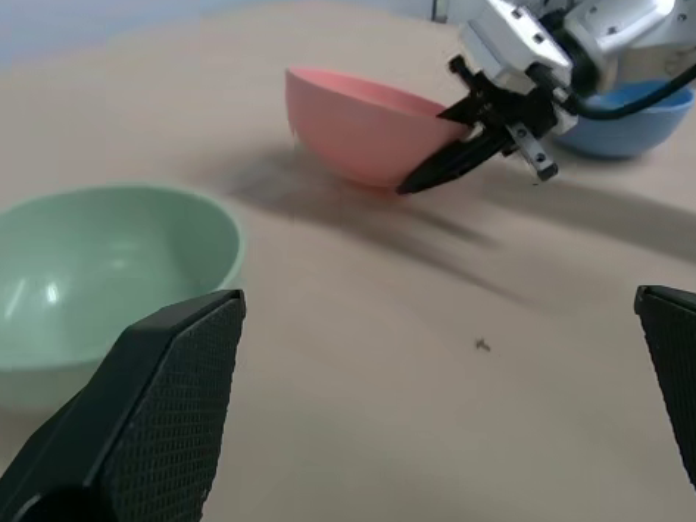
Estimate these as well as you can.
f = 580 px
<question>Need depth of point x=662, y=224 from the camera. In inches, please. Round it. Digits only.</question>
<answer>15</answer>
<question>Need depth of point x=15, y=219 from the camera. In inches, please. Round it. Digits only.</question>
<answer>12</answer>
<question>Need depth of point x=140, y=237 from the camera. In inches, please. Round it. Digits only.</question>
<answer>12</answer>
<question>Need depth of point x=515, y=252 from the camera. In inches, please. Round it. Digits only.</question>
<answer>14</answer>
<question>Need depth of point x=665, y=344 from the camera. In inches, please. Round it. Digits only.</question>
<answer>4</answer>
